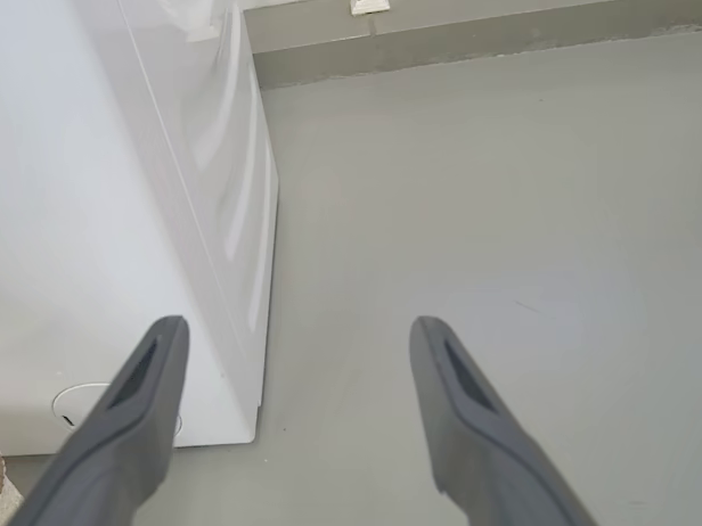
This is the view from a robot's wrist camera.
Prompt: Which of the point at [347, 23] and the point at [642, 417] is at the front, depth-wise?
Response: the point at [642, 417]

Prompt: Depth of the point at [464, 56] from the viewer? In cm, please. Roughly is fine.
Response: approximately 98 centimetres

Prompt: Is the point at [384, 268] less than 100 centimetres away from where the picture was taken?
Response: yes

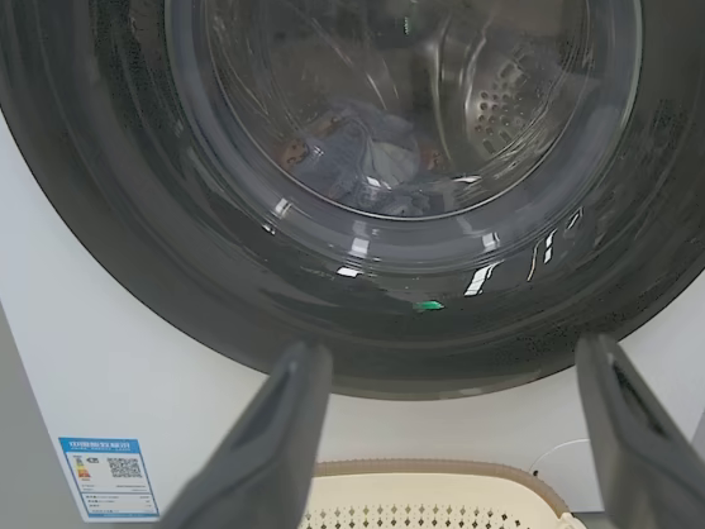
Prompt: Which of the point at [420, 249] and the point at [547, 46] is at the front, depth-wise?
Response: the point at [547, 46]

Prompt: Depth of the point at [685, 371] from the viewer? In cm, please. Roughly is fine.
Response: approximately 48 centimetres

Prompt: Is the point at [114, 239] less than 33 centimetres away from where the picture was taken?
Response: no

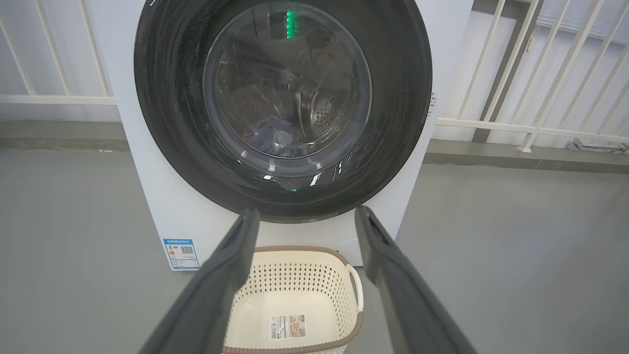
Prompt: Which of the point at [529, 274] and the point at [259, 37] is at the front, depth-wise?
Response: the point at [259, 37]

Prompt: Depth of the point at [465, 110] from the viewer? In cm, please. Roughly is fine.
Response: approximately 135 centimetres

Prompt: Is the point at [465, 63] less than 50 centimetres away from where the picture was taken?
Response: no

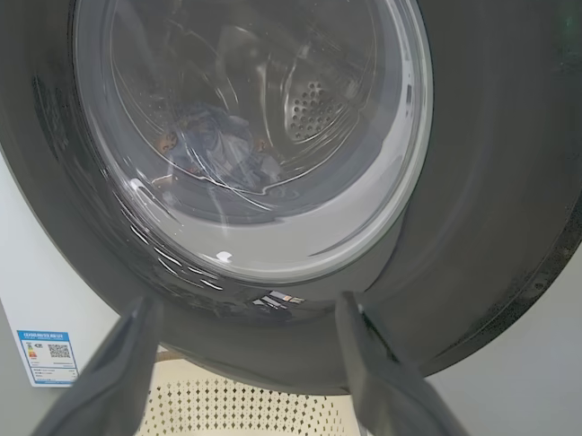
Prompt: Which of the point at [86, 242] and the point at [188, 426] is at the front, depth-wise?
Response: the point at [86, 242]

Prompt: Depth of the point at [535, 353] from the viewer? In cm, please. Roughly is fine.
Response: approximately 76 centimetres

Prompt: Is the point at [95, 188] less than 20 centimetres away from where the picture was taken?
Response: no

